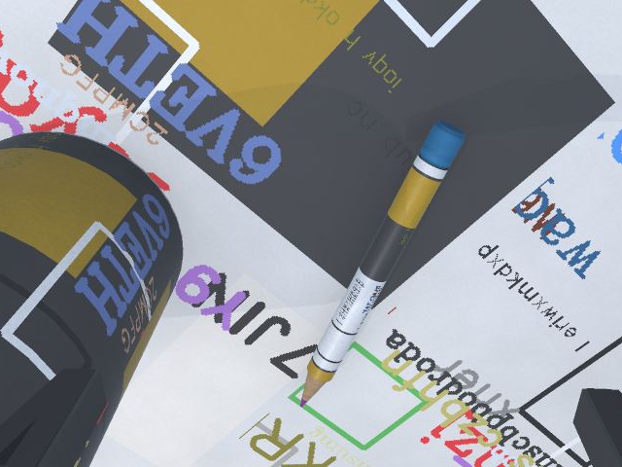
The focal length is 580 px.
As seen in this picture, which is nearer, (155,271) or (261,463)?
(155,271)

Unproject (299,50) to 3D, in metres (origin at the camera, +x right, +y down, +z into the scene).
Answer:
(-0.003, -0.048, 0.154)

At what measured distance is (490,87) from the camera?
156 mm

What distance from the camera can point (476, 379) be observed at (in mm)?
201

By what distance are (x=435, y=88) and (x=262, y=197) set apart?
0.192 ft

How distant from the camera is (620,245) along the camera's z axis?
0.175 metres

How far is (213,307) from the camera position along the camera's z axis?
0.192 metres

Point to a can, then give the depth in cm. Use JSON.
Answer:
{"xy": [42, 279], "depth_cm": 11.2}

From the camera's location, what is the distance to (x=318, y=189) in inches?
6.75

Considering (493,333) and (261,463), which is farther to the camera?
(261,463)

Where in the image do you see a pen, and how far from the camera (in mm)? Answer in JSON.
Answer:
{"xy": [384, 253], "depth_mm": 170}

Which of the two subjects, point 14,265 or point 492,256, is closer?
point 14,265

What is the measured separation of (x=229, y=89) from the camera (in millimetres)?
160

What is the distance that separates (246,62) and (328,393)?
0.116 meters

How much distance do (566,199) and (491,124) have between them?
0.112ft

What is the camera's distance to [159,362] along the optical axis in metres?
0.203

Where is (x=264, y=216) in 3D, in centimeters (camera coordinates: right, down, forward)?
(-1.4, -0.5, 17.6)

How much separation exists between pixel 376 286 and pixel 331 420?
65 mm

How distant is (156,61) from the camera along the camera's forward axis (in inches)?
6.19
